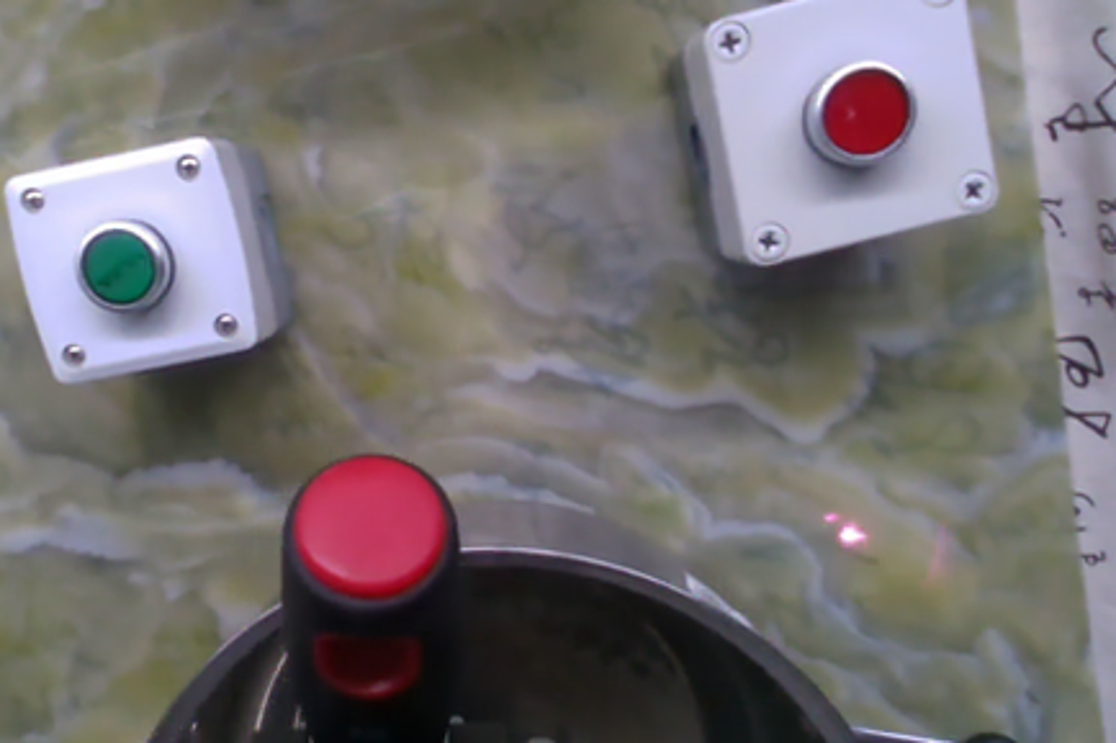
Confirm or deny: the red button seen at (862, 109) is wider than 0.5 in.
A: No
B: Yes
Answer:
B
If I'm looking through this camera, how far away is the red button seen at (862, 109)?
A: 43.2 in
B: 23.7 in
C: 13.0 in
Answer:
C
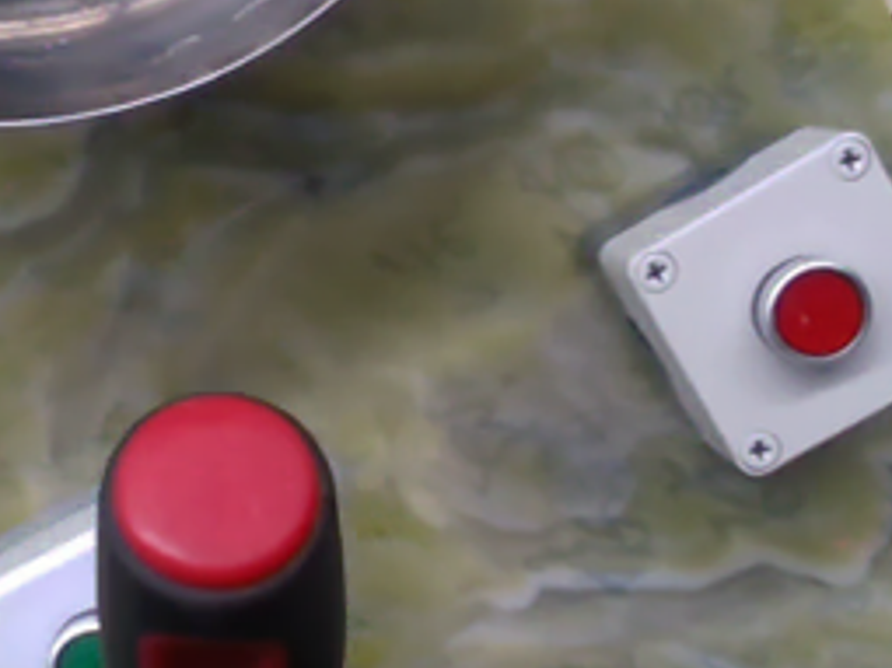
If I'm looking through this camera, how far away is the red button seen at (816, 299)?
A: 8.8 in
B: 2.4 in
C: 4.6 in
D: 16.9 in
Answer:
D
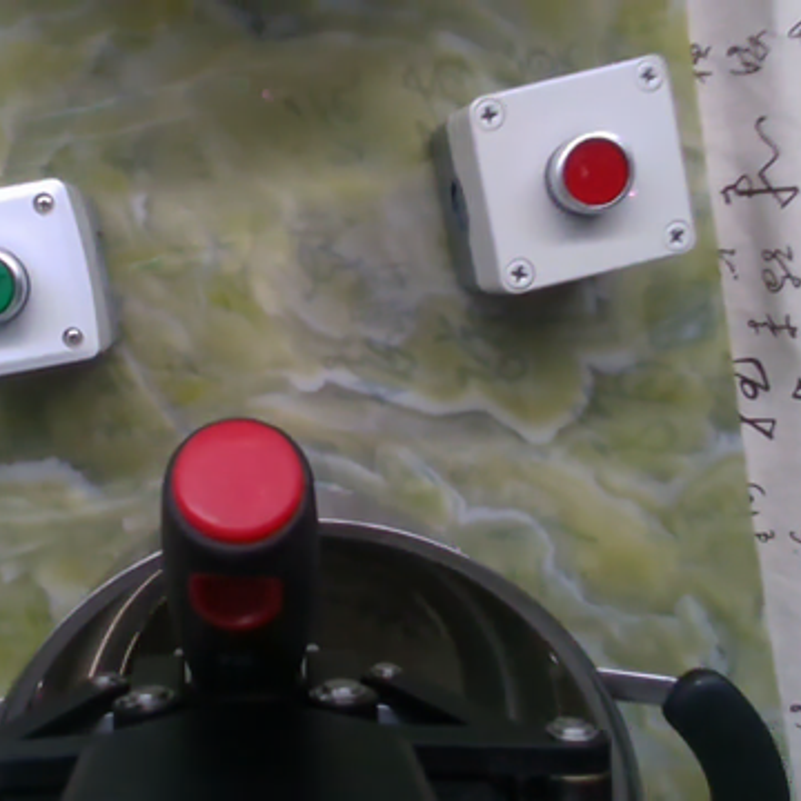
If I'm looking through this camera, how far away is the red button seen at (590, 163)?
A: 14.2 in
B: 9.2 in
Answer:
A
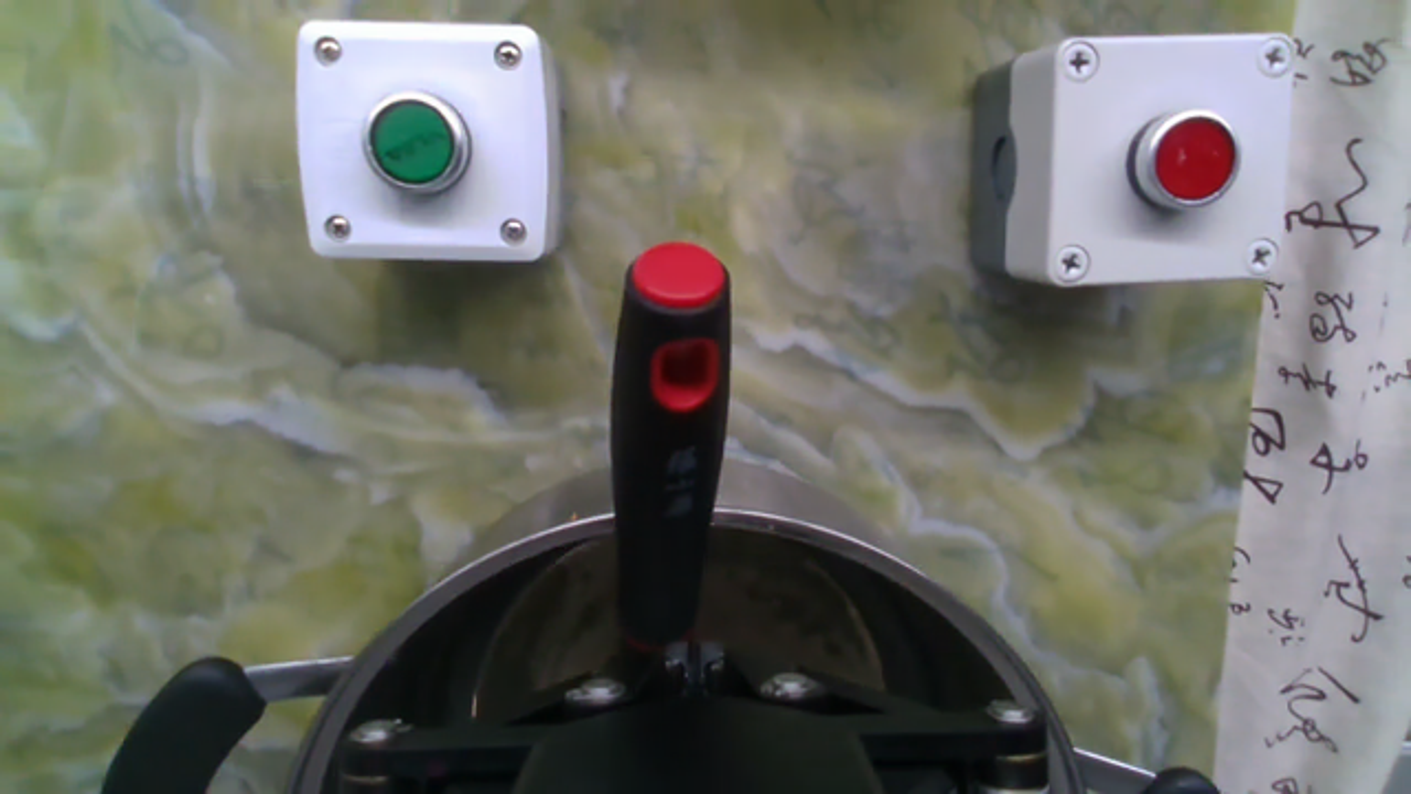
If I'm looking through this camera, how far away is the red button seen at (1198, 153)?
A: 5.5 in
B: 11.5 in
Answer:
B
